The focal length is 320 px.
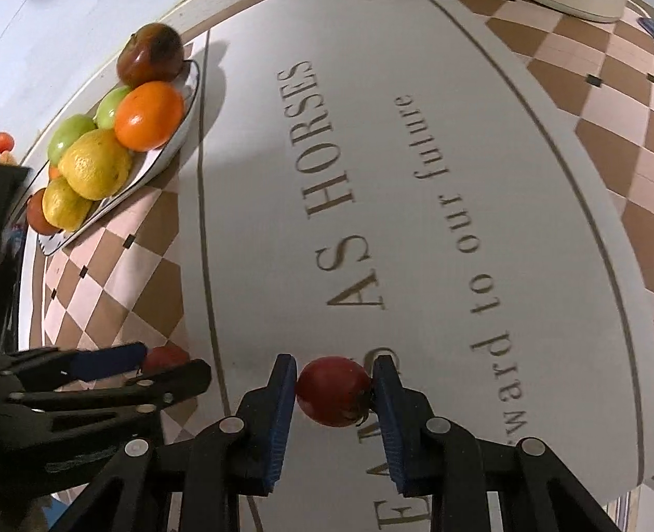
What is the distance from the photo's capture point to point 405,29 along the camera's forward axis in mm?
194

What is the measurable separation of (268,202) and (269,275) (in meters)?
0.045

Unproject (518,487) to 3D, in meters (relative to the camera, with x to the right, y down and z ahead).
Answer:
(0.044, 0.050, 0.050)

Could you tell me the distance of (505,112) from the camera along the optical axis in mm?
154

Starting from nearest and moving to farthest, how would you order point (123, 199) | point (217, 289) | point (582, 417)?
point (582, 417)
point (217, 289)
point (123, 199)

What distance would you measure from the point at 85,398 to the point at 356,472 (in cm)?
12.7

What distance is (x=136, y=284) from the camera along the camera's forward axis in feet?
0.695

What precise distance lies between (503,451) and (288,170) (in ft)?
0.584

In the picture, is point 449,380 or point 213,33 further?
point 213,33

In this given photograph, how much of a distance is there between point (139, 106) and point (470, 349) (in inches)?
10.48

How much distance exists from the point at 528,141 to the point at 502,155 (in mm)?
21

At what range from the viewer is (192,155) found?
0.225 m

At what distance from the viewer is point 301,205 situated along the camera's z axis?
0.590ft

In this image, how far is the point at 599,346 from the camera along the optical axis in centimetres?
11.0

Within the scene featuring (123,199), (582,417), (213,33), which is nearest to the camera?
(582,417)

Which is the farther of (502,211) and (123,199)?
(123,199)

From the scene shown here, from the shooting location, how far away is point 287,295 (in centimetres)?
16.9

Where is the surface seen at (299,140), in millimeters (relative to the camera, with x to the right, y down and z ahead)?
(-18, -80, 193)

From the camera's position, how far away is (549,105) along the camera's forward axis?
145 mm

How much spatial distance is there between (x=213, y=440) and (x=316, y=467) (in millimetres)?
98

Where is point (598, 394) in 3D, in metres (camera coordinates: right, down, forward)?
(0.132, 0.060, 0.104)

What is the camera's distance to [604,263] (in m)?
0.118

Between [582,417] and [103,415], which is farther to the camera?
[582,417]
